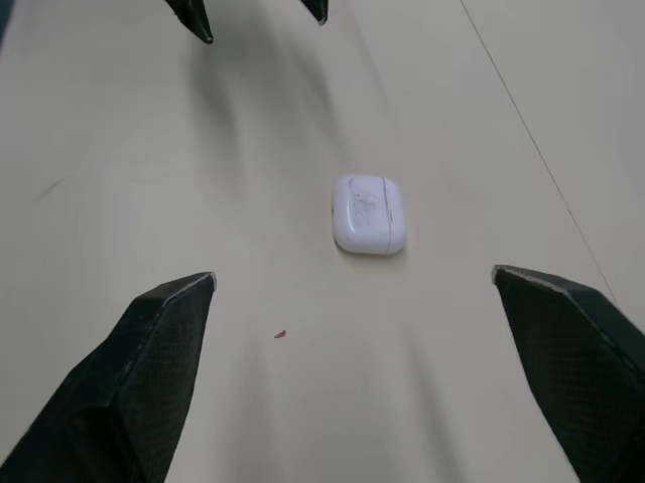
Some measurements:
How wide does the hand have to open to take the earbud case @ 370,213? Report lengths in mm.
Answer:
about 45 mm
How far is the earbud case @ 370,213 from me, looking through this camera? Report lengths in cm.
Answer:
about 23.5 cm
